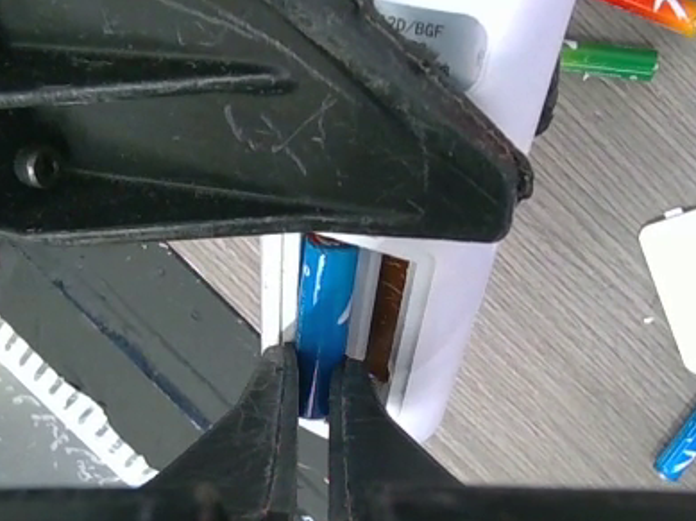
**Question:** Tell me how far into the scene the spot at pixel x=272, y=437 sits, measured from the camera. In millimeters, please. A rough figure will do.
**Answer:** 94 millimetres.

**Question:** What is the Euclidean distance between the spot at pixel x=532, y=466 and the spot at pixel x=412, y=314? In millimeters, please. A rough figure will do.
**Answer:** 201 millimetres.

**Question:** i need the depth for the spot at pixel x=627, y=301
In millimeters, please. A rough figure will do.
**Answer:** 267 millimetres.

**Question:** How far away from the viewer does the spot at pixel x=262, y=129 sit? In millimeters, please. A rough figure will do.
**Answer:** 97 millimetres.

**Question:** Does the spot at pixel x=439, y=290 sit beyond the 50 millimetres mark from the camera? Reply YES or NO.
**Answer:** YES.

